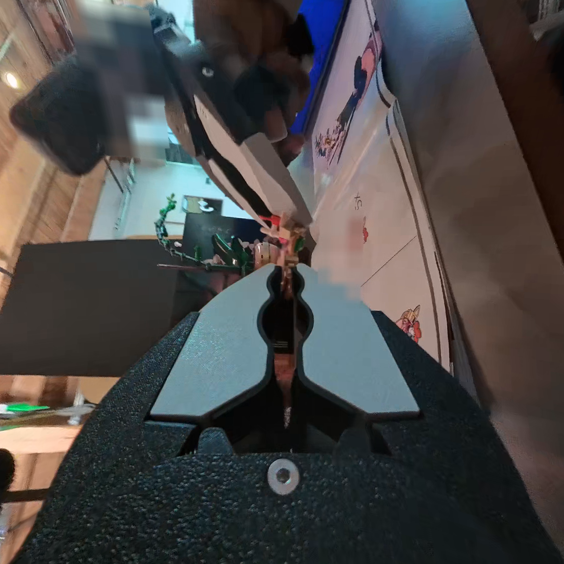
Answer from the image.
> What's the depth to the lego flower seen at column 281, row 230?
~6.1 inches
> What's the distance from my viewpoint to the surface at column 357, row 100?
~9.7 inches
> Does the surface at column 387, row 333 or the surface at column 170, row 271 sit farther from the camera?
the surface at column 170, row 271
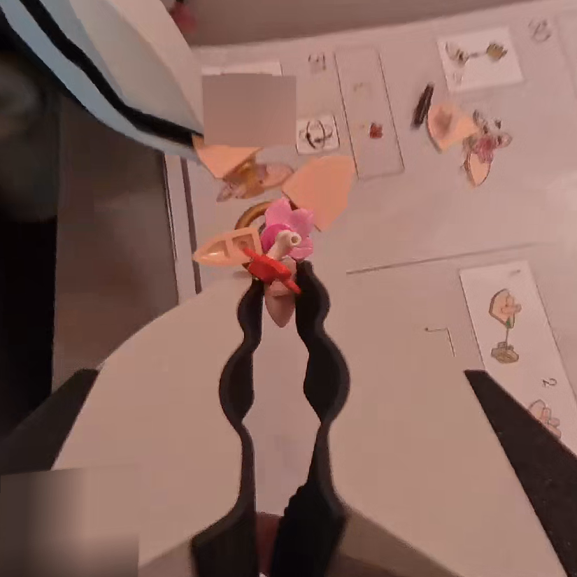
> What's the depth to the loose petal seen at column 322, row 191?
~5.9 inches
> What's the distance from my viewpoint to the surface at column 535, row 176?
~8.0 inches
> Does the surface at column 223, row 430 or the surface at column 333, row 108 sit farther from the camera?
the surface at column 333, row 108
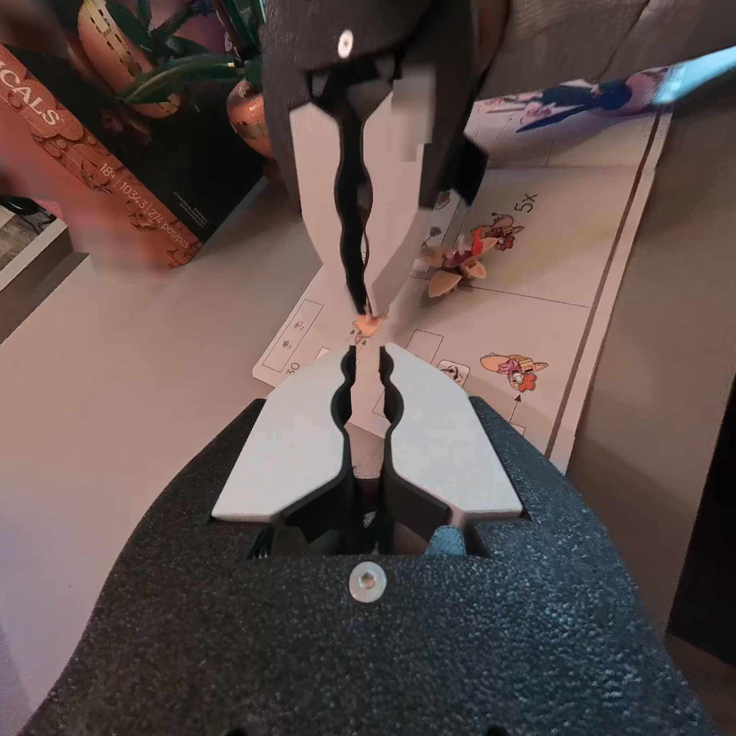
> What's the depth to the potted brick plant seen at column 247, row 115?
~8.8 inches
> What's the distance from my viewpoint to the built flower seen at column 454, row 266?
~6.9 inches
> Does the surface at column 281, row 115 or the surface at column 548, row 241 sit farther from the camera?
the surface at column 548, row 241
